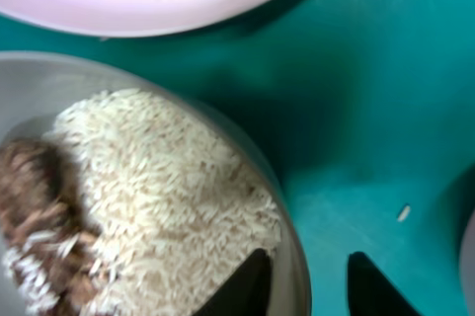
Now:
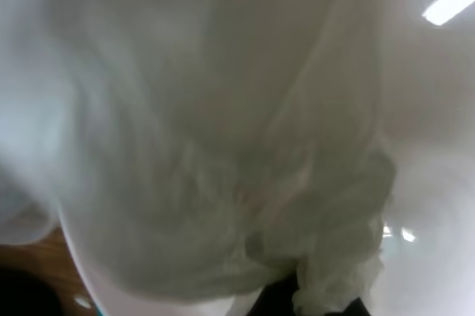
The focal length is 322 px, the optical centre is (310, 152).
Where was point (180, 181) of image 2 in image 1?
out of view
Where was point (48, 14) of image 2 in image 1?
out of view
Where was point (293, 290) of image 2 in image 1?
on the gripper
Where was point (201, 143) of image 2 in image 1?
out of view
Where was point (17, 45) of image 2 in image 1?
out of view
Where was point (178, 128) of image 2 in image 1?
out of view
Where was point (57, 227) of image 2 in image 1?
out of view
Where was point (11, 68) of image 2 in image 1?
out of view
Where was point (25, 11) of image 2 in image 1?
out of view
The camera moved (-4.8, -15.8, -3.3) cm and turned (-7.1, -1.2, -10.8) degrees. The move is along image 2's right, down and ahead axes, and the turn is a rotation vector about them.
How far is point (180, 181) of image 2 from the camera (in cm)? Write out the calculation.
Same point in image 1: out of view, so can't triangulate
Depth by eye ≈ 11.0 cm
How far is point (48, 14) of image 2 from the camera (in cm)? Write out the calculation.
Same point in image 1: out of view, so can't triangulate
Depth by eye ≈ 9.2 cm
